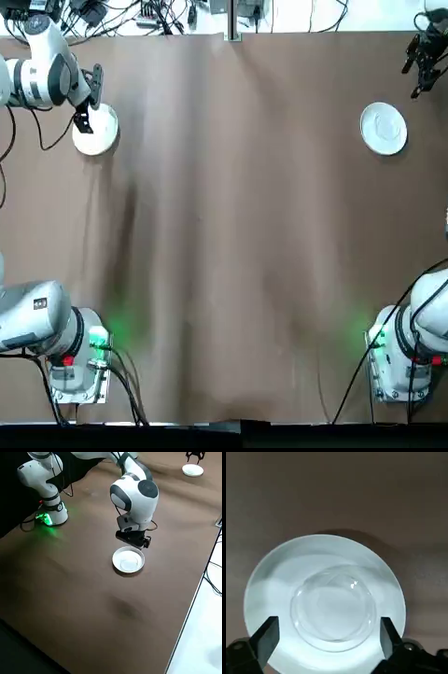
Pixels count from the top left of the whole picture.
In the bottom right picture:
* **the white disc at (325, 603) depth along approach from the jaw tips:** 7.3 centimetres.
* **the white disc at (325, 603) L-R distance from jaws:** Left 1.1 centimetres.
